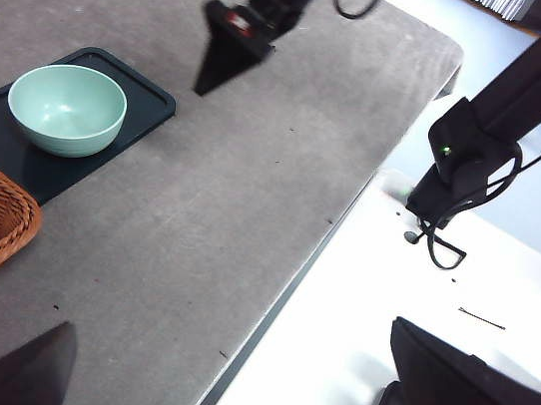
> need to line the fingers up with the wicker basket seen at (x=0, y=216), which way, left or right?
Left
> Tell me how much farther the gripper must advance to line up with the wicker basket.
Approx. 287 mm
